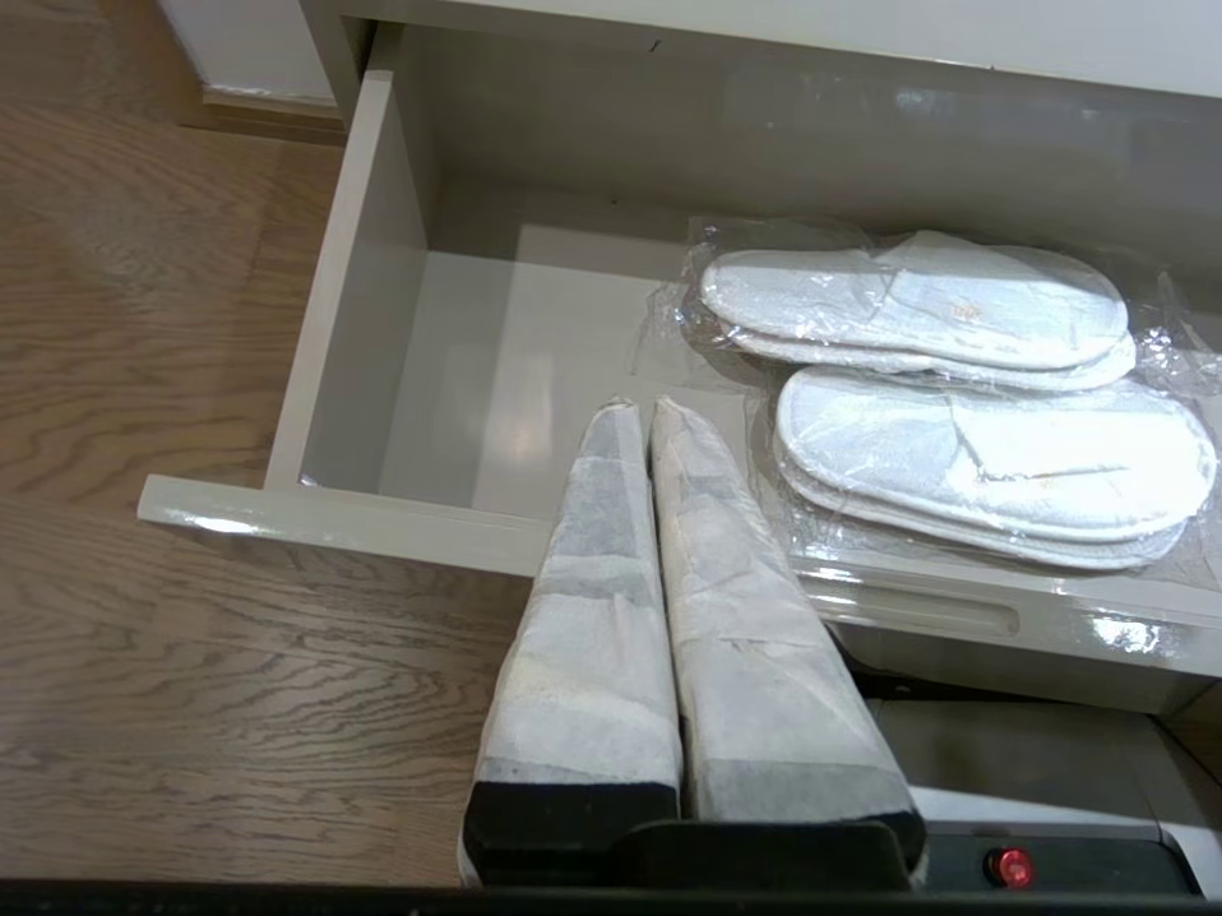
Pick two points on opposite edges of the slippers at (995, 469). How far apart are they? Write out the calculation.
Actual size ≈ 26.2 cm
Edges: (786, 462), (1213, 478)
Size in pixels = √((1213 - 786)² + (478 - 462)²) = 427 px
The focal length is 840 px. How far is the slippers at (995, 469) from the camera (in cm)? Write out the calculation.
Distance from the camera = focal length × actual size / size in pixels = 840 × 26.2 / 427 = 51.5 cm
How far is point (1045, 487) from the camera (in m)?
0.514
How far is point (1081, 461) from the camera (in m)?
0.517
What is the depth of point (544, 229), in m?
0.607
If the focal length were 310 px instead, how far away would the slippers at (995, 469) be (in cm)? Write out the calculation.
Distance from the camera = focal length × actual size / size in pixels = 310 × 26.2 / 427 = 19.0 cm
